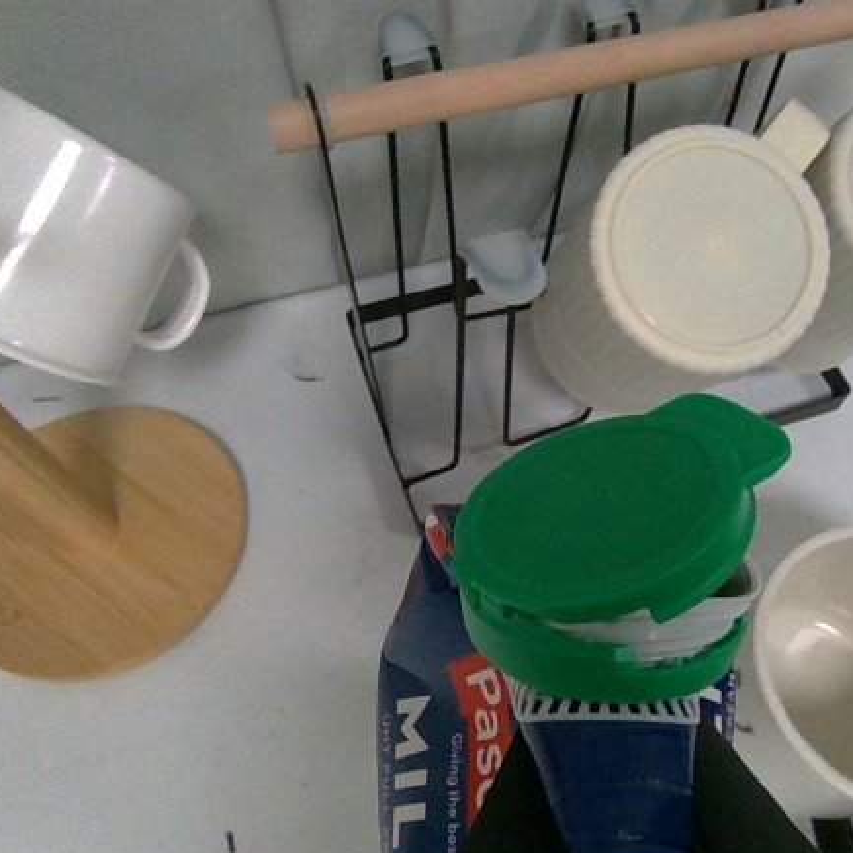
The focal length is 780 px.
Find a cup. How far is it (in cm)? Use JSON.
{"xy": [38, 245], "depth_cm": 21.9}
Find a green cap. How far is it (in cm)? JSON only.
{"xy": [621, 517], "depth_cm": 7.4}
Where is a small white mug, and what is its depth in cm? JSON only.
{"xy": [689, 274], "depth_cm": 22.5}
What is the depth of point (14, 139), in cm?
21.4
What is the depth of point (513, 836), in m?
0.067
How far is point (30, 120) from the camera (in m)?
0.214
